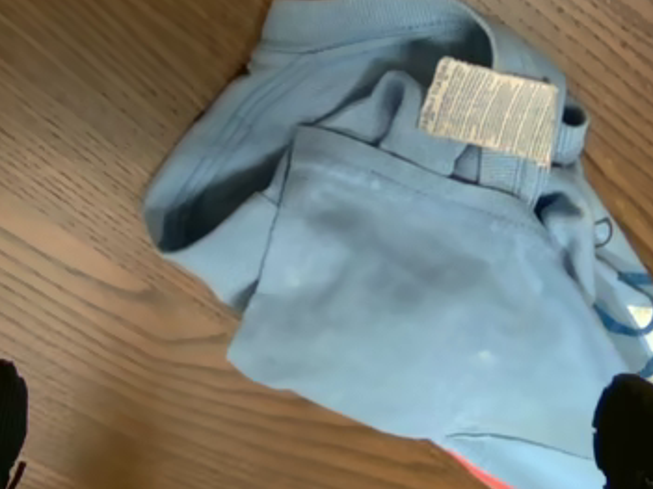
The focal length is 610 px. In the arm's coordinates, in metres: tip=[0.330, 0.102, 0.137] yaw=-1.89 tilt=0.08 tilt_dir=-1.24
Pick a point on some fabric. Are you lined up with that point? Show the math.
Fabric: at (421, 264)
Going straight down, the gripper lands at: (288, 129)
Offset right in the image ≈ 0.048 m
Offset up in the image ≈ -0.045 m
Image right, in the arm's axes = (cos(yaw), sin(yaw)) = (cos(-1.89), sin(-1.89)) = (-0.314, -0.949)
Image up, in the arm's axes = (-sin(yaw), cos(yaw)) = (0.949, -0.314)
Move = offset right * image right + offset up * image up = 0.048 * (-0.314, -0.949) + (-0.045) * (0.949, -0.314) = (-0.058, -0.031) m
New position = tip + move = (0.330, 0.102) + (-0.058, -0.031) = (0.272, 0.071) m
Distance to move = sqrt((-0.058)^2 + (-0.031)^2) = 0.066 m
Lined up (within 0.02 m)? 0.066 >= 0.02, so no
